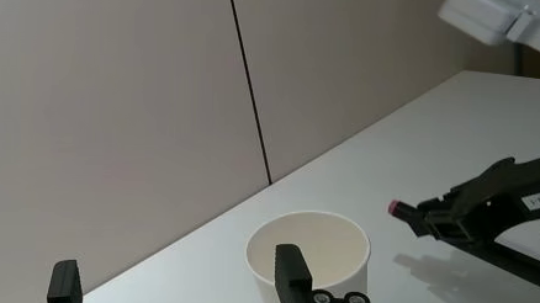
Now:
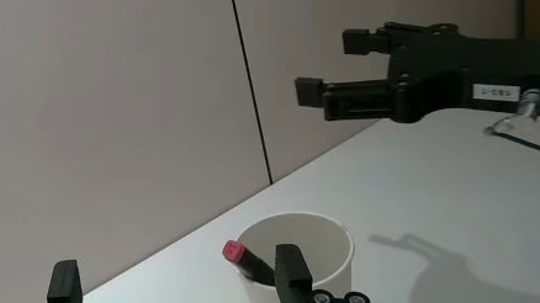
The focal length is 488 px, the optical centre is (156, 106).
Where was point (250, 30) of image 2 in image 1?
[250, 32]
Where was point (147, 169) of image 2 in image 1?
[147, 170]
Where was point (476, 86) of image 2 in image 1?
moved
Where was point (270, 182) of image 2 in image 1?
[269, 183]
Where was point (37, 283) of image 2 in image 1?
[38, 284]
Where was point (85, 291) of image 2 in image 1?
[86, 290]
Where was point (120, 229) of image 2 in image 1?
[120, 230]
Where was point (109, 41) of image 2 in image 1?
[109, 43]
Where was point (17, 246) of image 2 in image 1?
[18, 247]
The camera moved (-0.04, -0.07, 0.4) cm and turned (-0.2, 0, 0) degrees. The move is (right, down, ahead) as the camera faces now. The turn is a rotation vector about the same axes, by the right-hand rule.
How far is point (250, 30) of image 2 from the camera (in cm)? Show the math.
Match in image 1: (250, 32)
Lens distortion: small
With the camera's turn undone = (250, 32) rotated by (0.2, 0, 0) degrees = (250, 30)
Parallax in x = 250 - 250 = 0 px, too small to triangulate
Depth ≈ 58.6 cm
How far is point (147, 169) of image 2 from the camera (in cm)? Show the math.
Match in image 1: (147, 170)
Lens distortion: small
With the camera's turn undone = (147, 170) rotated by (0.2, 0, 0) degrees = (147, 168)
Parallax in y = 168 - 169 = -1 px, too small to triangulate
Depth ≈ 55.4 cm
